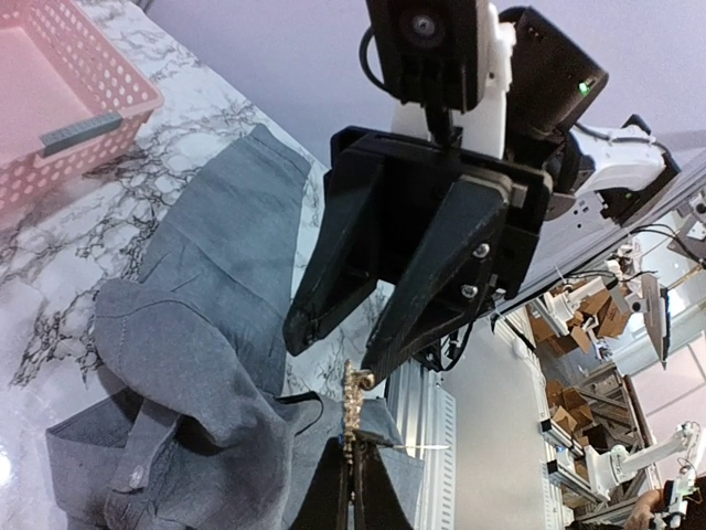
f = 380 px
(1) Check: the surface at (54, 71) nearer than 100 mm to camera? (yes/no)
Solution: no
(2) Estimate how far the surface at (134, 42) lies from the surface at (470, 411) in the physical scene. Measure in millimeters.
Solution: 791
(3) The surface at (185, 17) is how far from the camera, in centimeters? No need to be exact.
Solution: 57
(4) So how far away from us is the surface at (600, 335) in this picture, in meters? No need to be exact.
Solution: 3.73
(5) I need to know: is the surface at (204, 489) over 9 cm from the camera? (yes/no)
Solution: yes
